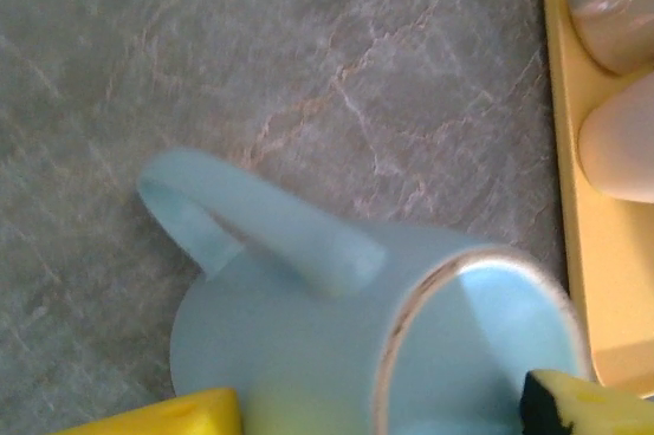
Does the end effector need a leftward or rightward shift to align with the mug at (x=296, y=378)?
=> Left.
